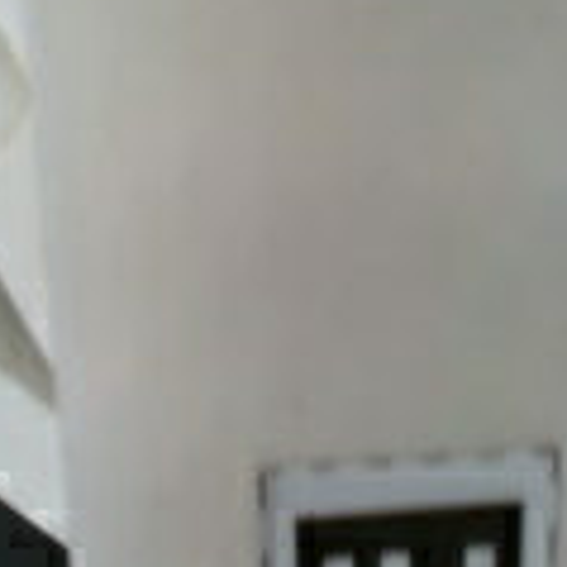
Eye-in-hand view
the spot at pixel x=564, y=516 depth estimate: 58 mm
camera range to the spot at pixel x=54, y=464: 216 mm
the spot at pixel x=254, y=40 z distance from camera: 56 mm
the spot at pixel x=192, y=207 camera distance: 57 mm
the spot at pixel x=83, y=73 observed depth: 57 mm
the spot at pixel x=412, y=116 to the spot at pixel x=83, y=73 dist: 24 mm
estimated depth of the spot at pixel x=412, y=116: 55 mm
